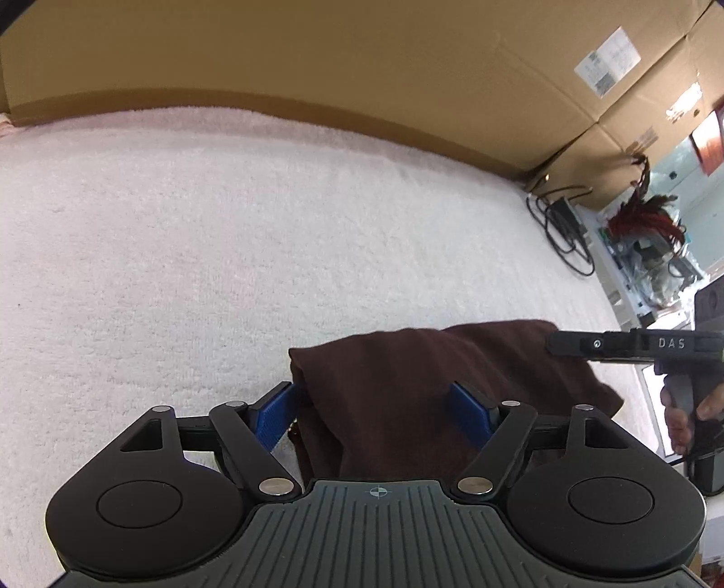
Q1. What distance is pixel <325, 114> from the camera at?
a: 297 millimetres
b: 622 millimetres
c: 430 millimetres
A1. a

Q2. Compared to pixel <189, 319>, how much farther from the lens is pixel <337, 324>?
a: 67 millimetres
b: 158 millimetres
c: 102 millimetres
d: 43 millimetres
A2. d

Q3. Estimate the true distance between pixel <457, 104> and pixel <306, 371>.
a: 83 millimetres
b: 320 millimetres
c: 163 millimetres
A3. b

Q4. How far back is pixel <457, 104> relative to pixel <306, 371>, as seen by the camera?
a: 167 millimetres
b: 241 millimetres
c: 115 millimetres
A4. a

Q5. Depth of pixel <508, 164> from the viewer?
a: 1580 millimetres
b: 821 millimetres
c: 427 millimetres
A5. c

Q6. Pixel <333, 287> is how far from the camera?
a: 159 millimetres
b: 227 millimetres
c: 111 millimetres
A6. b

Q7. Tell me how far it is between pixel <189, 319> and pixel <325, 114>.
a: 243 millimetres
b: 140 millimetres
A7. a

